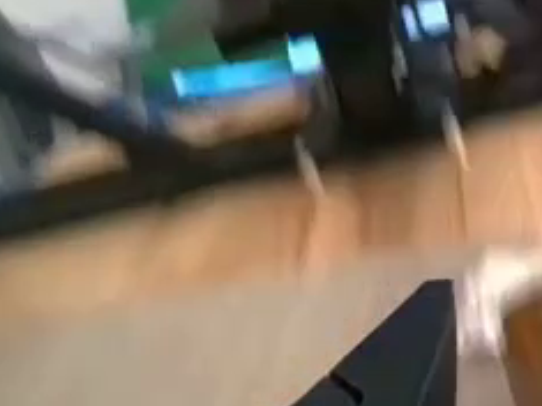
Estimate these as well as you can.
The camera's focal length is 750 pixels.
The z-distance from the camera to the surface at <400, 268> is 41.5 centimetres.
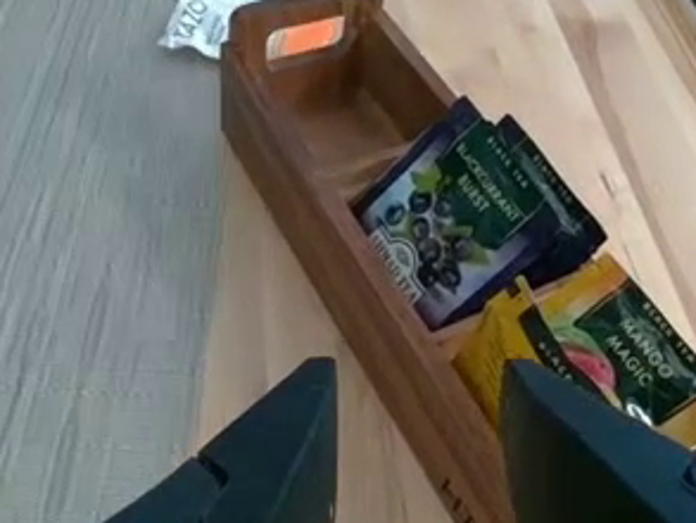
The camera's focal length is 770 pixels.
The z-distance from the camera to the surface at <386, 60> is 34.6 centimetres.
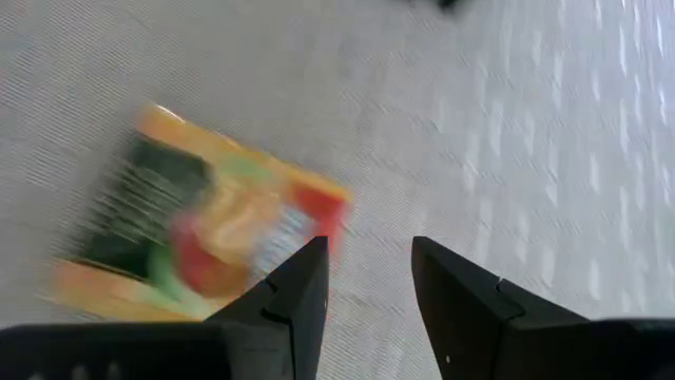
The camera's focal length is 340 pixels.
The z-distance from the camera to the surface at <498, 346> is 5.9 centimetres.
